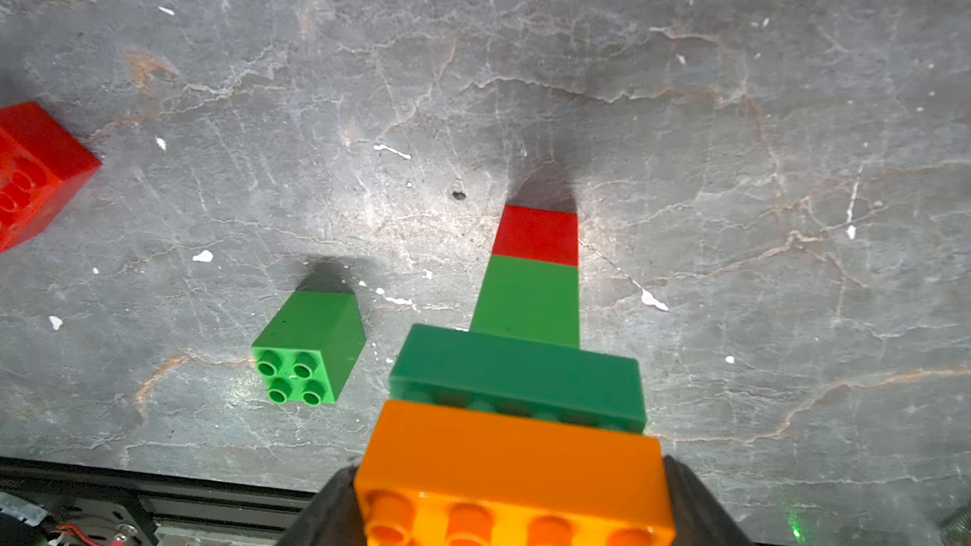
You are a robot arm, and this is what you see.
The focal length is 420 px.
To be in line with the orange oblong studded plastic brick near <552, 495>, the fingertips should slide seven millimetres to the right.
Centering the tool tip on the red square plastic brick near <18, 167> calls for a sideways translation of two hundred millimetres to the left.
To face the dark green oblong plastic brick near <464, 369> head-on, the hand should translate thirteen millimetres to the left and fourteen millimetres up.
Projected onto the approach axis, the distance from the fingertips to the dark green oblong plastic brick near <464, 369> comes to twenty millimetres.
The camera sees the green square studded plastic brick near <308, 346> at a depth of one hundred eighty-four millimetres.
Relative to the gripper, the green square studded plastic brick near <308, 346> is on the left.
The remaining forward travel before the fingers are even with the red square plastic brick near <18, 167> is one hundred one millimetres.
